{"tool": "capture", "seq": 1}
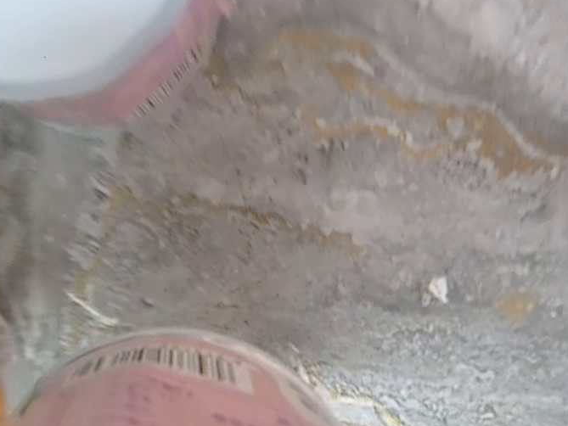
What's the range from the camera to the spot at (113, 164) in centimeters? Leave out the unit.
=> 16.4
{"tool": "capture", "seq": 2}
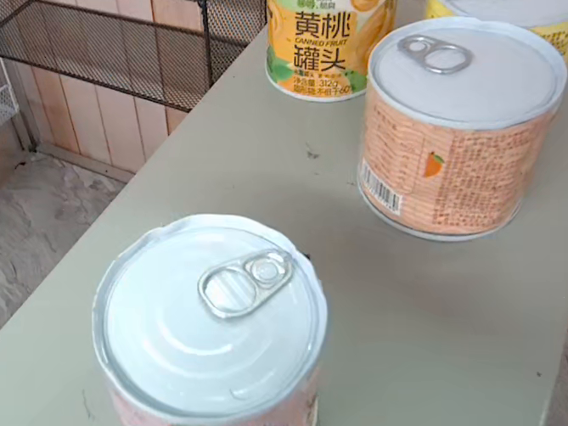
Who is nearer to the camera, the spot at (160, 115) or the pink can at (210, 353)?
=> pink can at (210, 353)
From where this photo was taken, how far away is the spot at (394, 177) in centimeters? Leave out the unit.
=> 27.0
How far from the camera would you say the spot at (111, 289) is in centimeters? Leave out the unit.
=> 18.5
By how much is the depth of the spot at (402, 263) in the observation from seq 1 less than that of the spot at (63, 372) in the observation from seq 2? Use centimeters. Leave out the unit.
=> 5.5
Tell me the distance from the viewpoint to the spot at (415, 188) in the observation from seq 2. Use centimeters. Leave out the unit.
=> 26.9
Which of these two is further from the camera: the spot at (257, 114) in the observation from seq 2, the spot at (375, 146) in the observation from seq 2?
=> spot at (257, 114) in the observation from seq 2
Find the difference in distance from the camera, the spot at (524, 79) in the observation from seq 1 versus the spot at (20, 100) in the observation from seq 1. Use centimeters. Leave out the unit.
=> 7.3
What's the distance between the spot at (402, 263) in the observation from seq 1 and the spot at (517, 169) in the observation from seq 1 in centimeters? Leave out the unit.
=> 4.0
